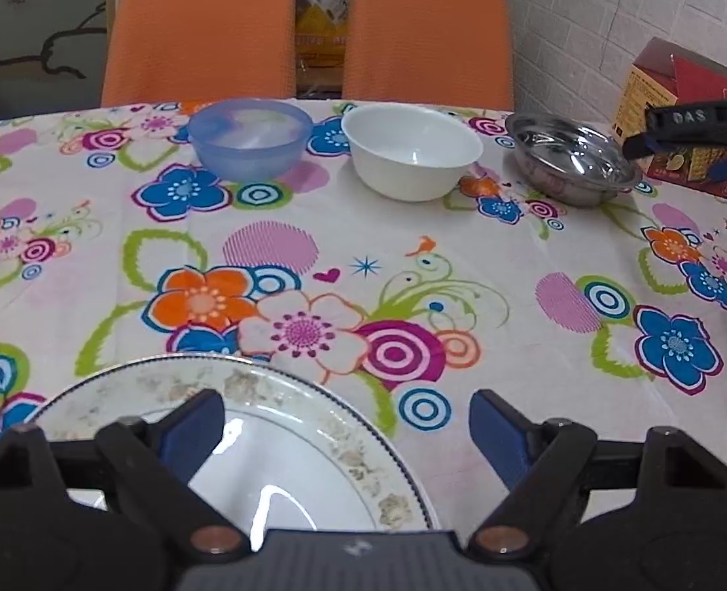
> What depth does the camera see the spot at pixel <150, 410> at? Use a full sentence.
The spot at pixel <150, 410> lies at roughly 19.5 centimeters from the camera.
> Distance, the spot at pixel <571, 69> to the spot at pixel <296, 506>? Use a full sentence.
The segment joining the spot at pixel <571, 69> and the spot at pixel <296, 506> has a length of 107.3 centimeters.
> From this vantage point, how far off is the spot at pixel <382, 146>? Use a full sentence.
From where the picture was taken, the spot at pixel <382, 146> is about 41.9 centimeters away.
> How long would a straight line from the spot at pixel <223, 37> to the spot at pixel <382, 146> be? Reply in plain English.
Straight-line distance, the spot at pixel <223, 37> to the spot at pixel <382, 146>: 55.9 centimeters.
